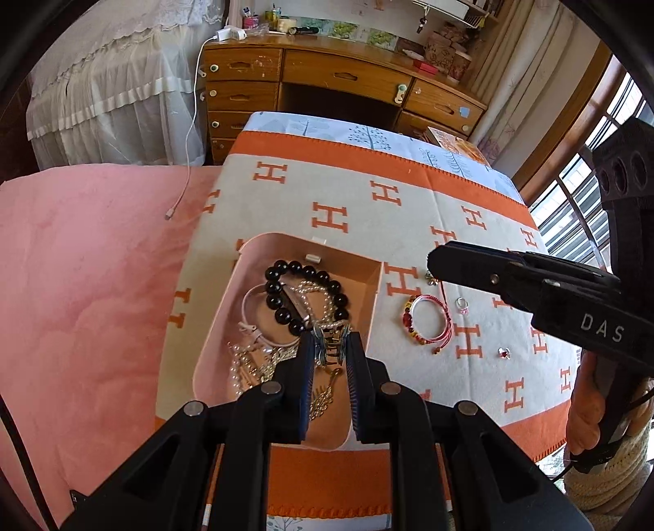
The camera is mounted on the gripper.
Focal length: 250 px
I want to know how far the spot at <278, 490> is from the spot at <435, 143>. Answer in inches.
Around 37.4 in, point to point.

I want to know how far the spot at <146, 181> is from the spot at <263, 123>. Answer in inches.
Around 12.5 in, point to point.

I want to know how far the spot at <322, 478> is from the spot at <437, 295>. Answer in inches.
Around 9.7 in, point to point.

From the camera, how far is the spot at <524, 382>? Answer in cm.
25.3 cm.

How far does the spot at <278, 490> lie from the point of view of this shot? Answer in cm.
About 16.7 cm.

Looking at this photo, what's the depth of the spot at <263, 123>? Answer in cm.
Maybe 40.6 cm.

